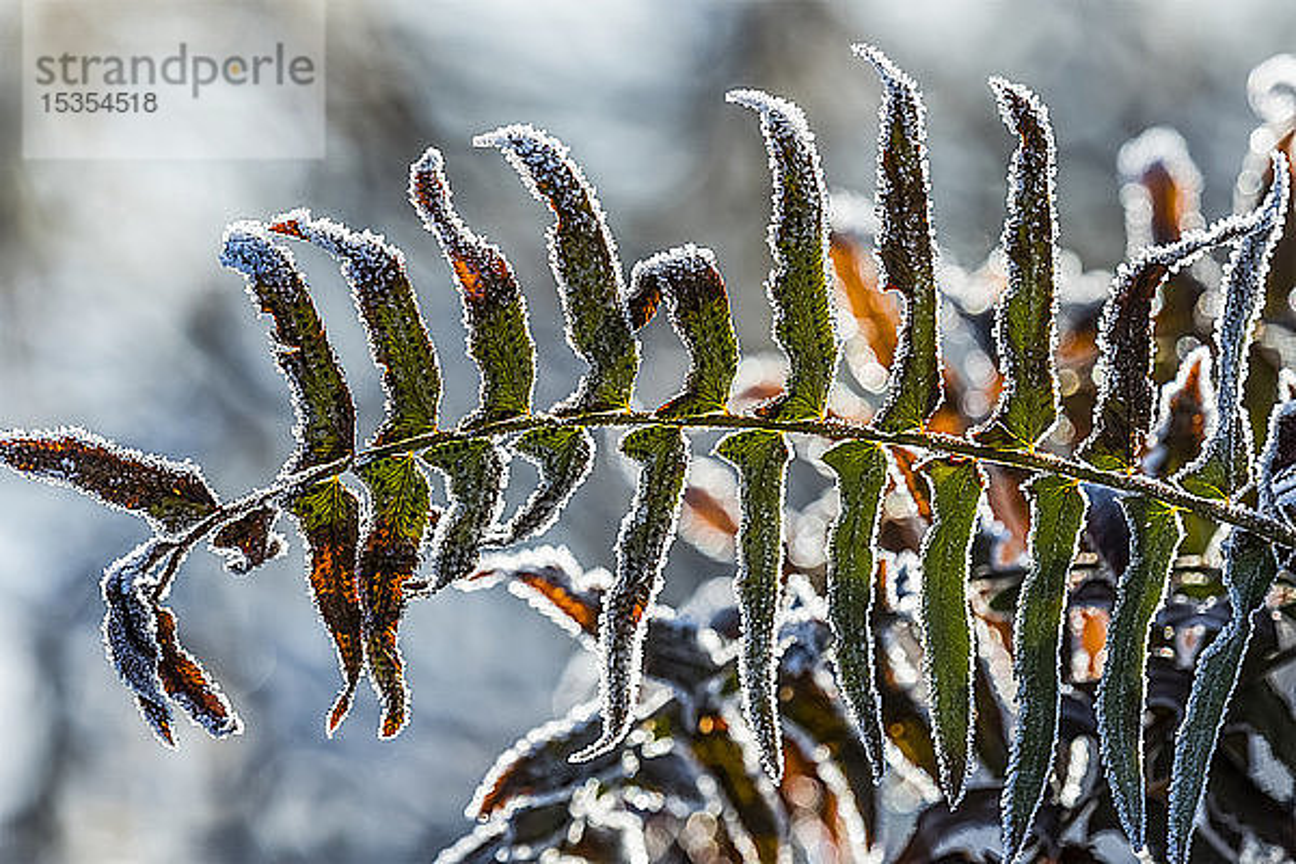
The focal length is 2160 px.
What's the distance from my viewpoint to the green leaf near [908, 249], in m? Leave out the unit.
0.287
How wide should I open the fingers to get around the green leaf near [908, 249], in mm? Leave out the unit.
7
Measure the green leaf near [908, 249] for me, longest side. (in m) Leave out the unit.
0.050
